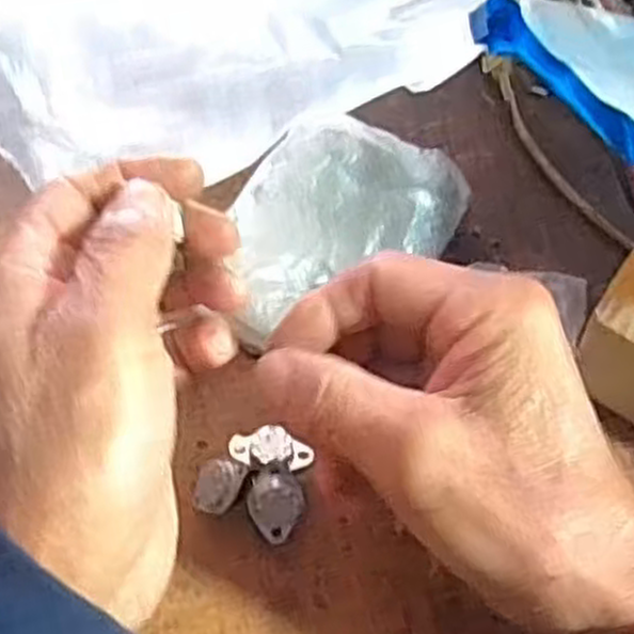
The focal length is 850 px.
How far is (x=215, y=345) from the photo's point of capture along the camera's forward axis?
0.279 m

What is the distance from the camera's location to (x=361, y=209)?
0.383 metres

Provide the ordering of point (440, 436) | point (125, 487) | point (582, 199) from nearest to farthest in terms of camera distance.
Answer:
point (125, 487) < point (440, 436) < point (582, 199)

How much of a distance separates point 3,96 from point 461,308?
21.2 centimetres

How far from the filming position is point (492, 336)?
0.242m

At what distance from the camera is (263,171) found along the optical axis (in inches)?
15.37

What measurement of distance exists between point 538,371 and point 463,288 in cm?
3.2

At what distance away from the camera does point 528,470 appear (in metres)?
0.232

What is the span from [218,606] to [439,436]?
0.116 meters

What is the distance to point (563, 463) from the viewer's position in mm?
234

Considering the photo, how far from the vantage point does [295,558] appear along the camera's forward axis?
30.9cm

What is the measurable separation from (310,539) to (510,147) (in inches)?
9.55

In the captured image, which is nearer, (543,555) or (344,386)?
(543,555)

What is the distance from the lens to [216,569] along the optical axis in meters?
0.307

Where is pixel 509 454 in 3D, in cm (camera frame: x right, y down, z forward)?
(5.2, 3.7, 23.3)

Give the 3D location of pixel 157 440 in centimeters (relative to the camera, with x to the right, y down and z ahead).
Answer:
(-4.0, 3.1, 21.8)

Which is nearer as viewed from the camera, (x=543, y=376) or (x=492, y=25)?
(x=543, y=376)

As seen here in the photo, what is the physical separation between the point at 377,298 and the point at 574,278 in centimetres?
14.6

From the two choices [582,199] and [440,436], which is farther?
[582,199]

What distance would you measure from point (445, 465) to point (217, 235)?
0.343ft

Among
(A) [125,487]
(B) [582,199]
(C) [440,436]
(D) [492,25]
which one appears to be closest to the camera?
(A) [125,487]

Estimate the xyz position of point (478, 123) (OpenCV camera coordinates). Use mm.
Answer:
(89, -107, 460)

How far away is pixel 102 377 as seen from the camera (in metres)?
0.212
